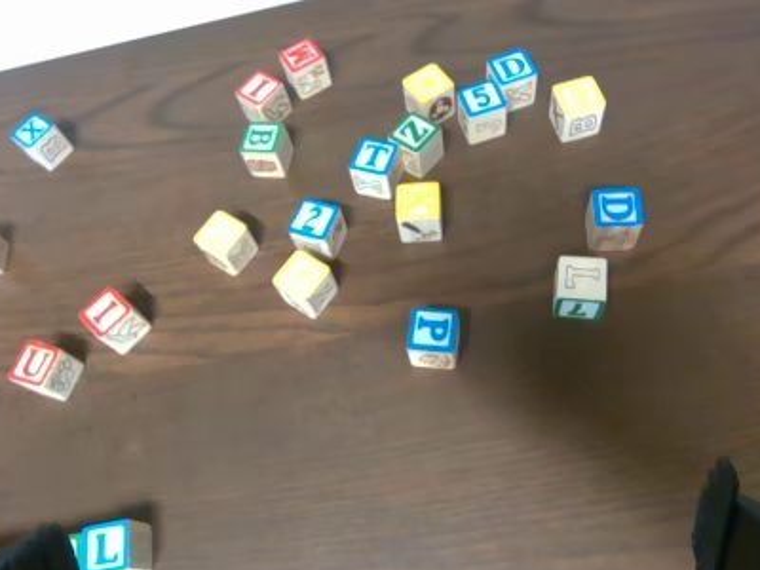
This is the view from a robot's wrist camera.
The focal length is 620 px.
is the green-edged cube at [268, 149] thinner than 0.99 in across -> No.
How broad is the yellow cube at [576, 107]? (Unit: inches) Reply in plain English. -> The physical width of the yellow cube at [576, 107] comes out to 1.5 in.
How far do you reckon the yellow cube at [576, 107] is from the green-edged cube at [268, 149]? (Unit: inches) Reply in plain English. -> Measured in 3D, the distance from the yellow cube at [576, 107] to the green-edged cube at [268, 149] is 8.9 in.
